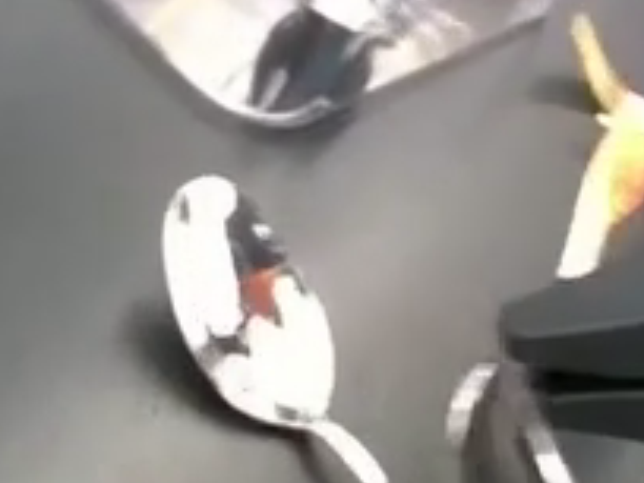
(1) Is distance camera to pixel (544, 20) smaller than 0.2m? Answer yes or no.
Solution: No.
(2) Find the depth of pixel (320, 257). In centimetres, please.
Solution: About 30.4cm.
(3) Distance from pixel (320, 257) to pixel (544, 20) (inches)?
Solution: About 8.5in.
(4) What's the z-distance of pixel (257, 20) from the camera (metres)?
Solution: About 0.349m.
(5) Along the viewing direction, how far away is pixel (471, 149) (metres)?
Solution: About 0.378m.
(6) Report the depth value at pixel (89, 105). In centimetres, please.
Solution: About 30.4cm.
